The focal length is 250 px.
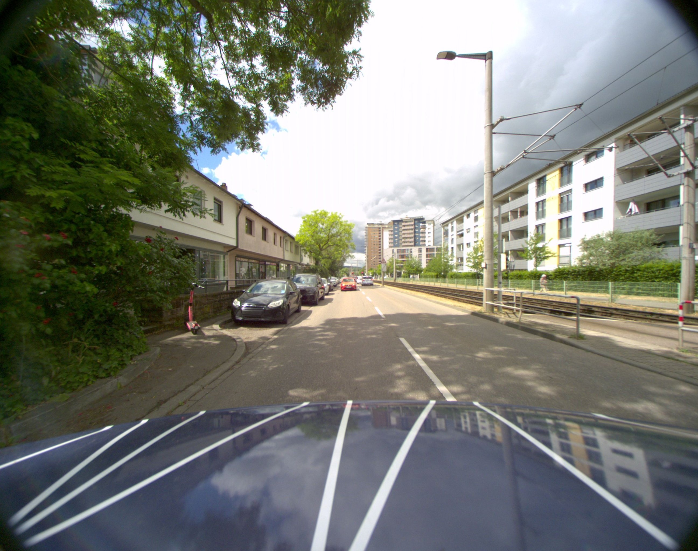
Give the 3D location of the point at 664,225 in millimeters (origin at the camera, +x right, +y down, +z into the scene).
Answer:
(22386, -3755, 17469)

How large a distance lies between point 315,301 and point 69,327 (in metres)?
10.6

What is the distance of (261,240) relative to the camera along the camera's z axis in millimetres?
21101

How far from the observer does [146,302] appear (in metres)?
3.41

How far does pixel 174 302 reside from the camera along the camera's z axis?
4209mm

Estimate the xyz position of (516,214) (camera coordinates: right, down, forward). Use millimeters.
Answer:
(23098, -8958, 34171)

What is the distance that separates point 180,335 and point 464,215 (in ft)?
168

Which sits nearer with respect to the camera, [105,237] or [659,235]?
[105,237]

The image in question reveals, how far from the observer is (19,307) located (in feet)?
7.02

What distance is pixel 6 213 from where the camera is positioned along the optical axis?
2.57 m

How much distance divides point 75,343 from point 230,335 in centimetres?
416

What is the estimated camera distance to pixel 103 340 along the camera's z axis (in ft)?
12.0

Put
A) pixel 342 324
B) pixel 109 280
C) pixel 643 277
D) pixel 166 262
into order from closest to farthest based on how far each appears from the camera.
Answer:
1. pixel 109 280
2. pixel 166 262
3. pixel 342 324
4. pixel 643 277

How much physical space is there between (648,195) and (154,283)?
30.3 meters

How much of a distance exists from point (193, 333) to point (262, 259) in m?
19.4

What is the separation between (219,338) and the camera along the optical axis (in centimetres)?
635

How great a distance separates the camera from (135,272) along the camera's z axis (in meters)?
3.54

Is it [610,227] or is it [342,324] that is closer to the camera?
[342,324]

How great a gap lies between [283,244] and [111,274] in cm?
2598

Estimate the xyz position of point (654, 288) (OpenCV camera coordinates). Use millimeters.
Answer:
(18270, 614, 14724)

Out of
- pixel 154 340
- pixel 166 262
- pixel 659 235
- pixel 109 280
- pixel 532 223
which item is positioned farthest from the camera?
pixel 532 223

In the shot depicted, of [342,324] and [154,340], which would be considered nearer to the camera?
[154,340]

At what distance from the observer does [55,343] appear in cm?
313
